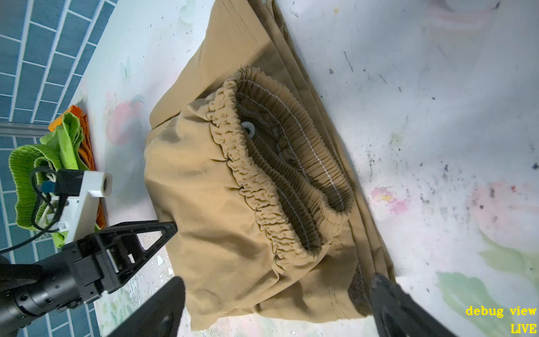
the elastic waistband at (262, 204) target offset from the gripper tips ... Left: 0.01 m, then up: 0.00 m, then forward: 0.06 m.
